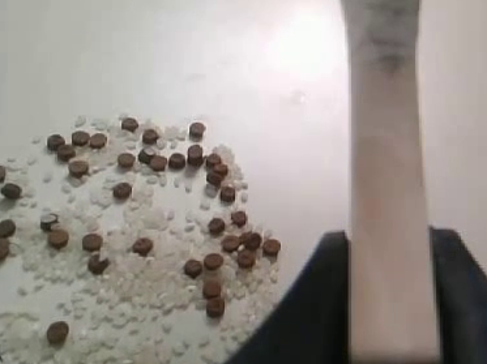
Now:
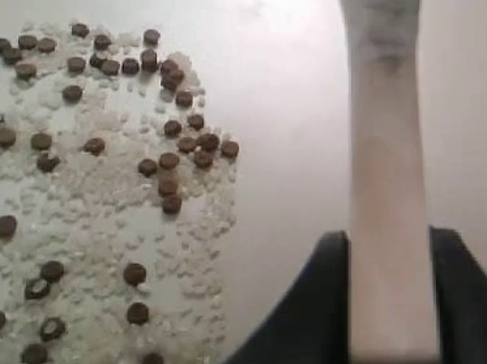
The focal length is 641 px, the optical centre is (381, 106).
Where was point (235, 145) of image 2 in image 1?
[276, 243]
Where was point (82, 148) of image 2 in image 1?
[131, 248]
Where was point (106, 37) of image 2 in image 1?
[154, 131]
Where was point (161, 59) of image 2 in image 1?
[206, 153]
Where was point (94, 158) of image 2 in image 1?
[142, 259]
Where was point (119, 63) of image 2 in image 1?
[166, 158]
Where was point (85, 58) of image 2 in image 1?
[134, 153]
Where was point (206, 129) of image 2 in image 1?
[249, 227]
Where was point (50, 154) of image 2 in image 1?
[100, 256]
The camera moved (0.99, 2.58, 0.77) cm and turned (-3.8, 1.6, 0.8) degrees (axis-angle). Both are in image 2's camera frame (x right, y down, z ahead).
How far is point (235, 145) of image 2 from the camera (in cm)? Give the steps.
Match in image 1: (276, 243)
Lens distortion: small
Without the rotation = (276, 243) rotated by (3.8, -1.6, -0.8) degrees = (261, 201)
Disparity in y = 201 − 145 = 56 px
Pixels from centre = 201 − 106 = 95 px
Depth = (focal length × move down − pixels from centre × move ahead) ÷ disparity = (641 × 2.58 − 95 × 0.77) ÷ 56 = (1653.78 − 73.15) ÷ 56 = 1580.63 ÷ 56 = 28.2 cm
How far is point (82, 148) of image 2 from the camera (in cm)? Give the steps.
Match in image 1: (131, 248)
Lens distortion: small
Without the rotation = (131, 248) rotated by (3.8, -1.6, -0.8) degrees = (115, 209)
Disparity in y = 209 − 148 = 61 px
Pixels from centre = 209 − 106 = 103 px
Depth = (focal length × move down − pixels from centre × move ahead) ÷ disparity = (641 × 2.58 − 103 × 0.77) ÷ 61 = (1653.78 − 79.31) ÷ 61 = 1574.47 ÷ 61 = 25.8 cm
